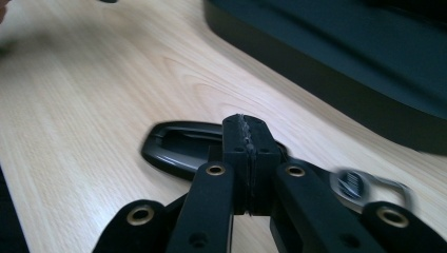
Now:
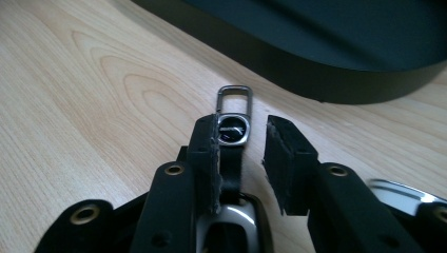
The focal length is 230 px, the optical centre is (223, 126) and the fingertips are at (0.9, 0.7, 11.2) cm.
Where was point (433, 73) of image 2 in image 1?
out of view
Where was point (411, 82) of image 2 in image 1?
out of view
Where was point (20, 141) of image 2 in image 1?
[122, 156]
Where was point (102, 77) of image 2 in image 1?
[197, 103]
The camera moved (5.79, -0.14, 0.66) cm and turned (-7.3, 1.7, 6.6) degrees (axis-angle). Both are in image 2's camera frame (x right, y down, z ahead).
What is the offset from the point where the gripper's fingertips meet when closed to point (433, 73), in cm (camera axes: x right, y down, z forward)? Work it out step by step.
In image 1: out of view, so can't triangulate
Depth ≈ 12.0 cm
Right of the camera = (x - centre x) · depth / focal length = (433 - 223) · 12.0 / 230 = 11.0 cm
Down from the camera = (y - centre y) · depth / focal length = (73 - 126) · 12.0 / 230 = -2.8 cm
Offset = (right, down, depth) - fingertips = (11.0, -2.8, 12.0) - (0.9, 0.7, 11.2) = (10.1, -3.5, 0.8) cm
Between the fingers? no
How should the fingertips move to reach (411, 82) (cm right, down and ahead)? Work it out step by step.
In image 1: out of view, so can't triangulate
Depth ≈ 12.0 cm
Right of the camera ≈ 10.0 cm
Down from the camera ≈ -2.3 cm
Offset = (right, down, depth) - fingertips = (10.0, -2.3, 12.0) - (0.9, 0.7, 11.2) = (9.1, -3.0, 0.8) cm
Between the fingers? no
